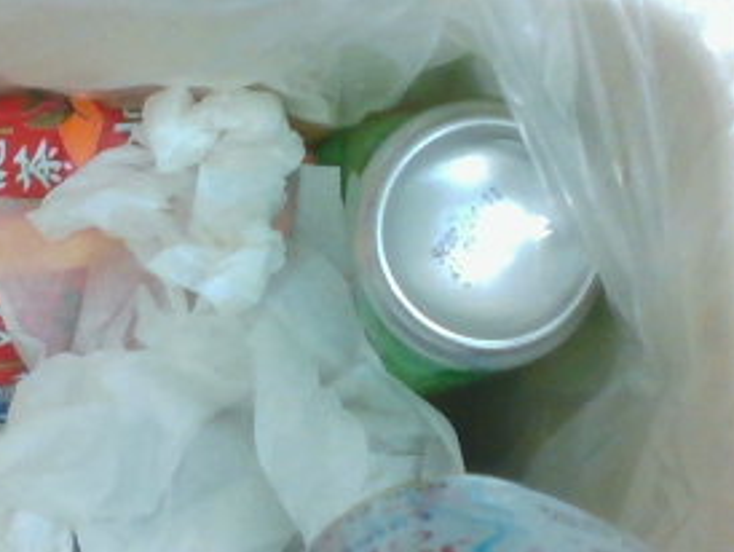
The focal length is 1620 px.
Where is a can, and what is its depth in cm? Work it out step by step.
Pixel: (478, 280)
Endpoints: (423, 114), (501, 368)
Apparent size = √((501 − 423)² + (368 − 114)²) = 266 px
Actual size ≈ 5.3 cm
Distance = focal length × actual size / apparent size = 1620 × 5.3 / 266 = 32.3 cm
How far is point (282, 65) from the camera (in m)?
0.33
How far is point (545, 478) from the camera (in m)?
0.36
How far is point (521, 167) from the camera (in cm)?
31.4
